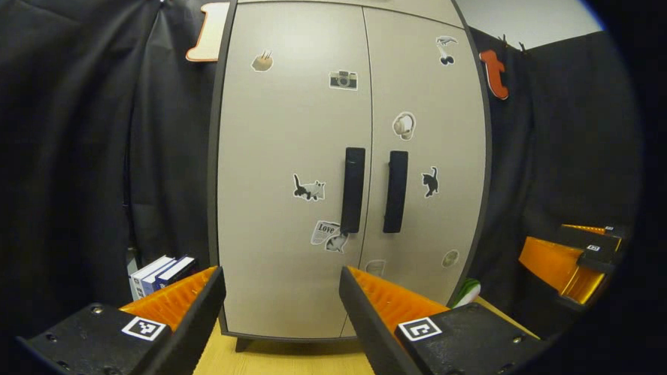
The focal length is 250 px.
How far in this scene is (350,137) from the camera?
14.20 inches

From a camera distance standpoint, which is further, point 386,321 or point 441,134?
point 441,134

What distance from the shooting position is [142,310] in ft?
0.221

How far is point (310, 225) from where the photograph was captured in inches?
14.65

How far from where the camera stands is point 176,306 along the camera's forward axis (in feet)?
0.270

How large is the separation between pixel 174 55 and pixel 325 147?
74.0 cm

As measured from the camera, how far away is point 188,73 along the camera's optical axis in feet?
2.027

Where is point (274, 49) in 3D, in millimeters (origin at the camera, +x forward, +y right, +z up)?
(323, -87, 254)

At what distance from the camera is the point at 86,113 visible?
35.3 centimetres

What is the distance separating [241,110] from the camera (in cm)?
32.8

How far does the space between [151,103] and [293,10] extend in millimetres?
603

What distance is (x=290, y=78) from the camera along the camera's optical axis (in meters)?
0.333

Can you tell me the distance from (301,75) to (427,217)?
1.125 ft

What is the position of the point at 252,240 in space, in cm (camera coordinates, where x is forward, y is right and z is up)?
(36.0, -12.6, -10.0)

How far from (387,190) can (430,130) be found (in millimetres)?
140

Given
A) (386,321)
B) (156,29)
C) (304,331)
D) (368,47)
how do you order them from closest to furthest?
(386,321), (368,47), (304,331), (156,29)

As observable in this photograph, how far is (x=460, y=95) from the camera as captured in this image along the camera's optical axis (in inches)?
14.91

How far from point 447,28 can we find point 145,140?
3.025 feet

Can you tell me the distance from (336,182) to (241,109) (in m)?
0.195

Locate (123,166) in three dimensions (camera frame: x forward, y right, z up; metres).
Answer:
(0.542, -0.653, 0.059)

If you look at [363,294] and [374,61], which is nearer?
[363,294]

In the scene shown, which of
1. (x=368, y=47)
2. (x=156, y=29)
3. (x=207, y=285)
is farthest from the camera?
(x=156, y=29)

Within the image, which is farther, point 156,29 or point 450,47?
point 156,29
